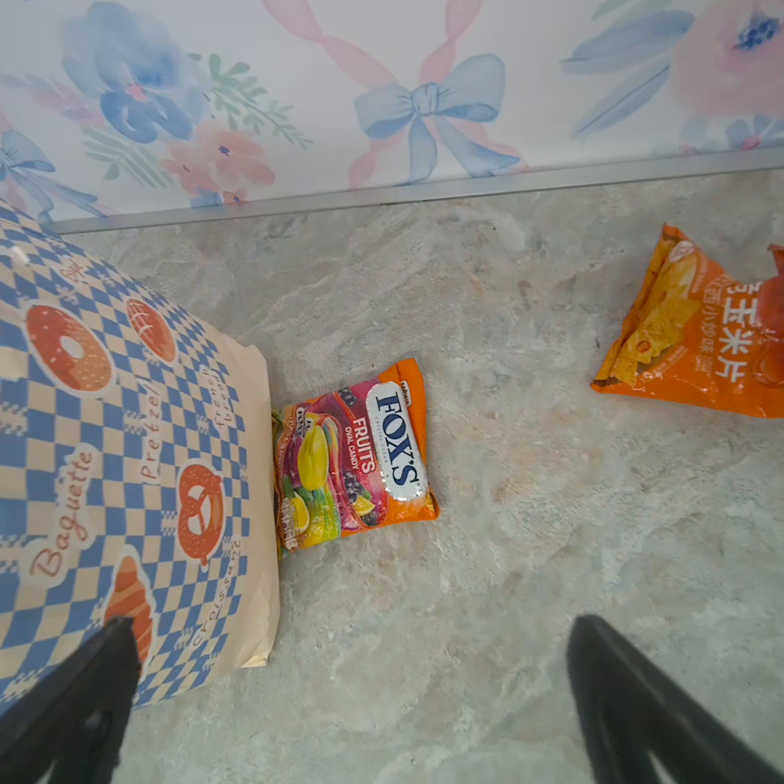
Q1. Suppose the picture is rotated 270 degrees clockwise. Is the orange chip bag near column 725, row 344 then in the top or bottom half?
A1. top

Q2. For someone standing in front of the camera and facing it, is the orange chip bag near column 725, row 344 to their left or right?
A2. left

